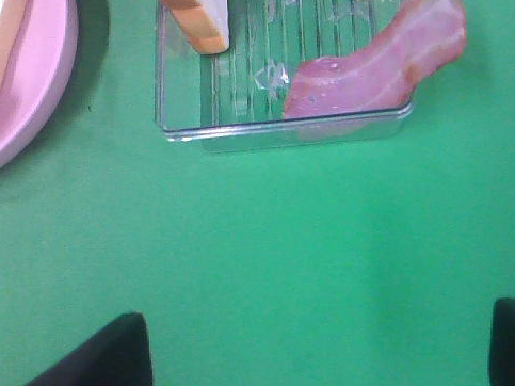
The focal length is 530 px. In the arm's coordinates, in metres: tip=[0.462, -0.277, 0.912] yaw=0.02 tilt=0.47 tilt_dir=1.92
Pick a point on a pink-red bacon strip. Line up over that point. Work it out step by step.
Pink-red bacon strip: pixel (373, 79)
Going straight down, the gripper lands at: (354, 288)
Gap right in the image ≈ 0.011 m
Gap up in the image ≈ 0.108 m
Image right, in the arm's axes = (cos(yaw), sin(yaw)) = (cos(0.02), sin(0.02)) = (1.000, 0.020)
Image up, in the arm's axes = (-sin(yaw), cos(yaw)) = (-0.020, 1.000)
Move = gap right · image right + gap up · image up = 0.011 · (1.000, 0.020) + 0.108 · (-0.020, 1.000) = (0.009, 0.108) m
Target = tip + move = (0.462, -0.277) + (0.009, 0.108) = (0.471, -0.169) m
Length of the move = √(0.009² + 0.108²) = 0.108 m
Lined up already (within 0.02 m)? 0.108 ≥ 0.02, so no
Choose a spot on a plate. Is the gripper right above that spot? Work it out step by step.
Plate: pixel (42, 58)
Going straight down, the gripper lands at: (354, 288)
Gap right in the image ≈ -0.198 m
Gap up in the image ≈ 0.141 m
Image right, in the arm's axes = (cos(yaw), sin(yaw)) = (cos(0.02), sin(0.02)) = (1.000, 0.020)
Image up, in the arm's axes = (-sin(yaw), cos(yaw)) = (-0.020, 1.000)
Move = gap right · image right + gap up · image up = -0.198 · (1.000, 0.020) + 0.141 · (-0.020, 1.000) = (-0.201, 0.137) m
Target = tip + move = (0.462, -0.277) + (-0.201, 0.137) = (0.261, -0.140) m
Length of the move = √((-0.201)² + 0.137²) = 0.243 m
Lined up (within 0.02 m)? 0.243 ≥ 0.02, so no
